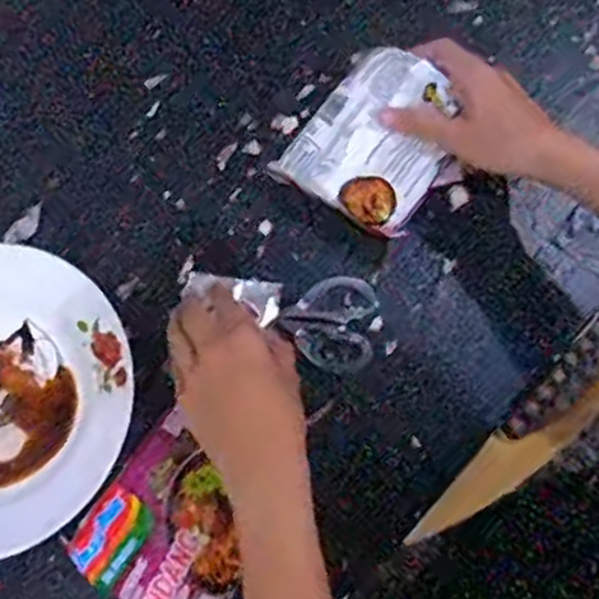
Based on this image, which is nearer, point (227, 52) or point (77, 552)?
point (77, 552)

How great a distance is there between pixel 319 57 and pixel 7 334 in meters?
0.318

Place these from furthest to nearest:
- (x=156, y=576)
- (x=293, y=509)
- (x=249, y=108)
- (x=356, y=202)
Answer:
(x=249, y=108) > (x=356, y=202) > (x=156, y=576) > (x=293, y=509)

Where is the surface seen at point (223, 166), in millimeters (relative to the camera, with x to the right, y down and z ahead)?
(-58, -102, 580)

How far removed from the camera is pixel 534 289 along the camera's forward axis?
55.8cm

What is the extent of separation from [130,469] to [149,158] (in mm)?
233

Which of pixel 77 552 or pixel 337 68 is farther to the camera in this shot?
pixel 337 68

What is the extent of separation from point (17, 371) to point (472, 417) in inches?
12.46

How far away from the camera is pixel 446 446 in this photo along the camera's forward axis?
53.6cm

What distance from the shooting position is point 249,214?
22.38 inches

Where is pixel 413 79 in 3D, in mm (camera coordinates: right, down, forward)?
(80, -156, 539)

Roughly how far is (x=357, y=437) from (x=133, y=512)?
156 millimetres

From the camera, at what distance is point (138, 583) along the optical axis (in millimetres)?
470

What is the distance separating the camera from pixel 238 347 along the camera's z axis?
1.532ft

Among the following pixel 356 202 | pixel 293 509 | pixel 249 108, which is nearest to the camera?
pixel 293 509

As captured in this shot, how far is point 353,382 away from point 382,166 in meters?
0.151

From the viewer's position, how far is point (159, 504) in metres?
0.484

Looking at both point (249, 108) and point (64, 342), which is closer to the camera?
point (64, 342)

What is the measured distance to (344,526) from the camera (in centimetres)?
51.4

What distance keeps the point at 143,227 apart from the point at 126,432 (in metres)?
0.155

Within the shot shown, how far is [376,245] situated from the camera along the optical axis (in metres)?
0.555

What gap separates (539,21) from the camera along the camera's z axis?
1.984ft

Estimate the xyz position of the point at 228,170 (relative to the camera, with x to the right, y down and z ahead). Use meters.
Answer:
(-0.054, -0.099, 0.579)
